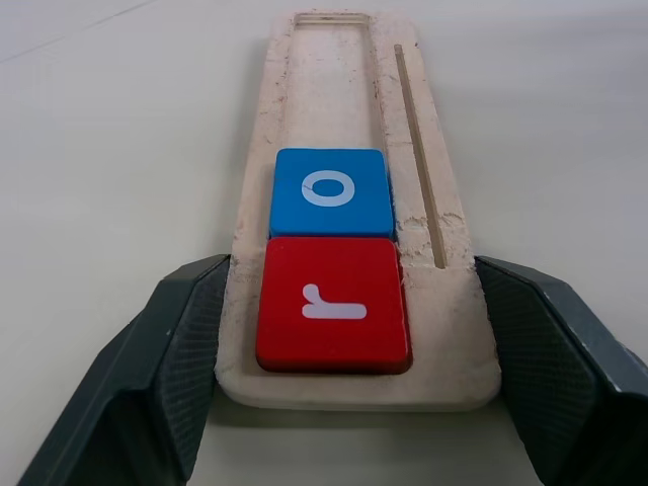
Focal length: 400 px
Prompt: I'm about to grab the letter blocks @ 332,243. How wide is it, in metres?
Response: 0.031 m

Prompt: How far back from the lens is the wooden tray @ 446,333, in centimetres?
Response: 8.7 cm

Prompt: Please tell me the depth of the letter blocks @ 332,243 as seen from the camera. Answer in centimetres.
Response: 9.5 cm

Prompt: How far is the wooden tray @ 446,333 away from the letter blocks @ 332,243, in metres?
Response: 0.033 m

